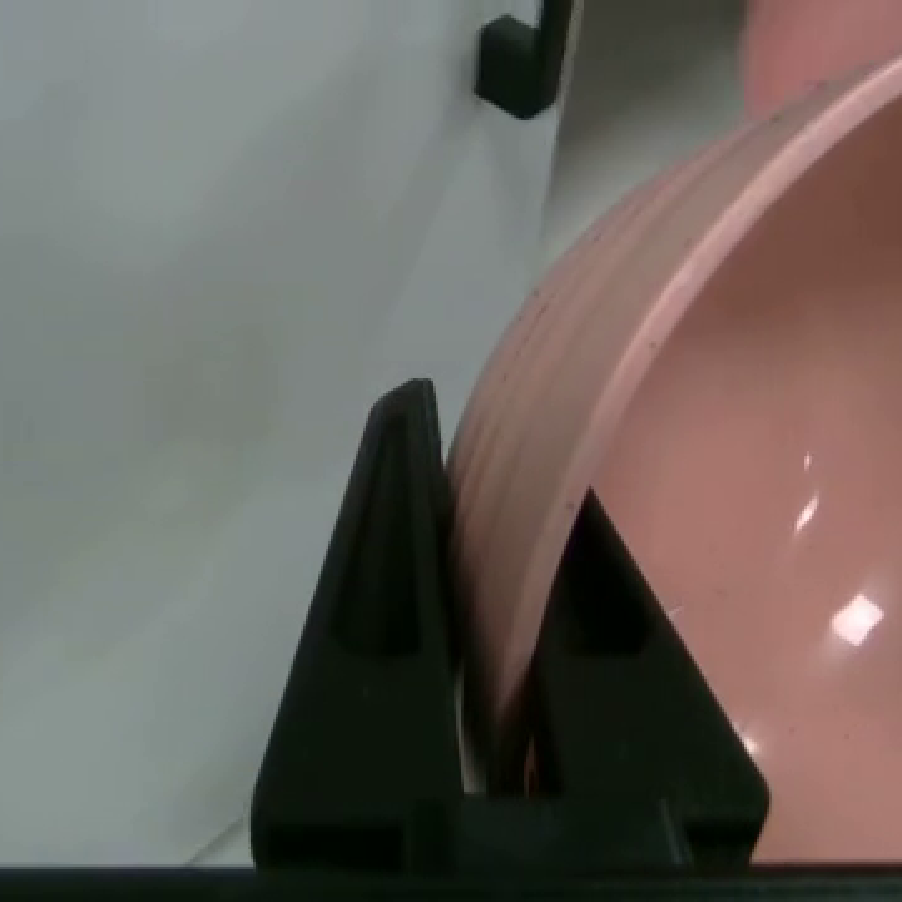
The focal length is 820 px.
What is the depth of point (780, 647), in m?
0.164
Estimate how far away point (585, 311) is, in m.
0.089
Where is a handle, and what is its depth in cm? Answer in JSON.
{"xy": [522, 51], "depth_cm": 21.5}
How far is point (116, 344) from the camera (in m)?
0.206
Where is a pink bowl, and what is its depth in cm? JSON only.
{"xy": [885, 439], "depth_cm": 15.7}
